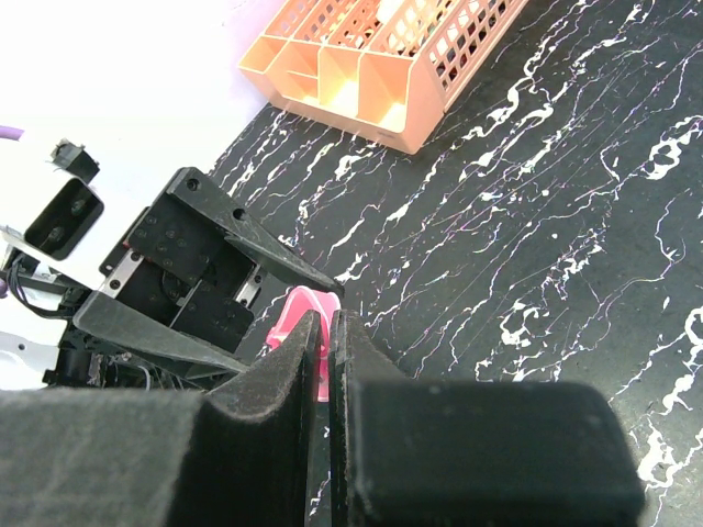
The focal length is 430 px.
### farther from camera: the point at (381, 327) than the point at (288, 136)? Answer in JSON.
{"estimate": false}

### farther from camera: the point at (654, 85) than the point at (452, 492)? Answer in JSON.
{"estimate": true}

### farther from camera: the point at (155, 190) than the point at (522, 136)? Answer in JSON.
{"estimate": true}

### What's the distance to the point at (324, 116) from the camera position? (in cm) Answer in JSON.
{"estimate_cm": 60.6}

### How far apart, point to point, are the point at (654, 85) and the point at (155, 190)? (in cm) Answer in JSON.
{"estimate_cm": 70.5}

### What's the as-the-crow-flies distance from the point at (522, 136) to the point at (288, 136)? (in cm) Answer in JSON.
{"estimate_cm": 35.6}

